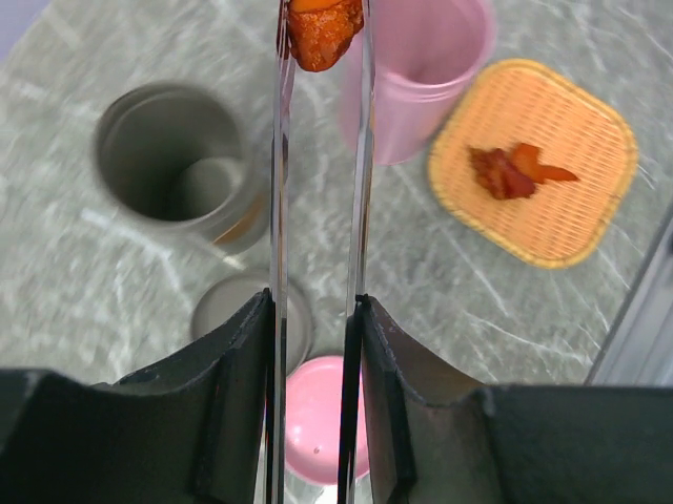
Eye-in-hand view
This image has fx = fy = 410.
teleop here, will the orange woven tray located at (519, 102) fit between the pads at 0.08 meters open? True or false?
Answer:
false
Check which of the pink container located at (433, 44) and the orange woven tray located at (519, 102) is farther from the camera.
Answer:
the orange woven tray
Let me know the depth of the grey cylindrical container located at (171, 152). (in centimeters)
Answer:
36.3 centimeters
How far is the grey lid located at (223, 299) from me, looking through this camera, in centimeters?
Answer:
39.6 centimeters
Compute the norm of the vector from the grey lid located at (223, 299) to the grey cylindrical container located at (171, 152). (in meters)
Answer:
0.143 meters
